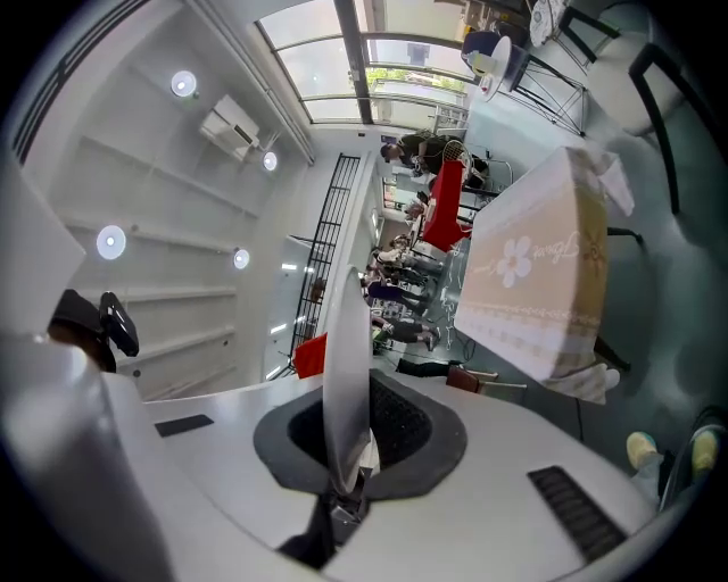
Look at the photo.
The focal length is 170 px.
Between the surface at [449, 199] and the surface at [307, 210], the one that comes first in depth is the surface at [449, 199].
Measured from the camera, the surface at [236, 316] is 5.68 metres away.
From where the picture was taken, the surface at [251, 211] is about 4.90 metres away.
Measured point to point, the surface at [236, 316] and the surface at [251, 211] are 3.95 metres apart.
